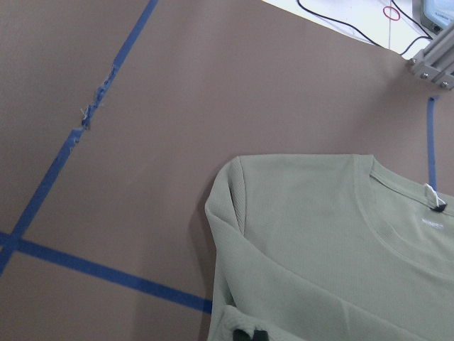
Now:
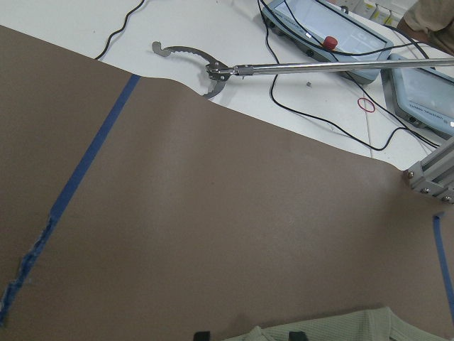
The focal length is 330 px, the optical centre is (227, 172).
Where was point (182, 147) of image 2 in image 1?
[212, 25]
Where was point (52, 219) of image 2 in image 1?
[115, 68]
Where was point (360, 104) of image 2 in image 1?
[385, 12]
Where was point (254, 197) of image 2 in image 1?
[270, 68]
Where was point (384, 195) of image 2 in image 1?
[386, 77]
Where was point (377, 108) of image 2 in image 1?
[402, 17]
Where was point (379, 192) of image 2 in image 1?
[381, 74]
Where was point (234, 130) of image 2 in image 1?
[257, 15]
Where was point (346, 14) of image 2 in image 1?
out of view
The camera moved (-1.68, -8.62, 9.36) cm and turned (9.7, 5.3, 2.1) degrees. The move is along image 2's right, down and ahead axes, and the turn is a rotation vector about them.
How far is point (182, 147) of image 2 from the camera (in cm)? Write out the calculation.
Same point in image 1: (212, 25)
Lens distortion: small
Corrected for the turn = (212, 25) rotated by (-9.7, -5.3, -2.1) degrees = (179, 88)
Shift in y = 88 - 147 = -59 px
Pixels from centre = 88 - 172 = -84 px
Depth = (focal length * move down - pixels from centre * move ahead) / shift = (330 * (-8.62) - (-84) * 9.36) / (-59) = (-2844.6 - (-786.24)) / (-59) = -2058.36 / (-59) = 34.9 cm
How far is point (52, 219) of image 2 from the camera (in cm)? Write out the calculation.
Same point in image 1: (115, 68)
Lens distortion: small
Corrected for the turn = (115, 68) rotated by (-9.7, -5.3, -2.1) degrees = (82, 129)
Shift in y = 129 - 219 = -90 px
Pixels from centre = 129 - 172 = -43 px
Depth = (focal length * move down - pixels from centre * move ahead) / shift = (330 * (-8.62) - (-43) * 9.36) / (-90) = (-2844.6 - (-402.48)) / (-90) = -2442.12 / (-90) = 27.1 cm
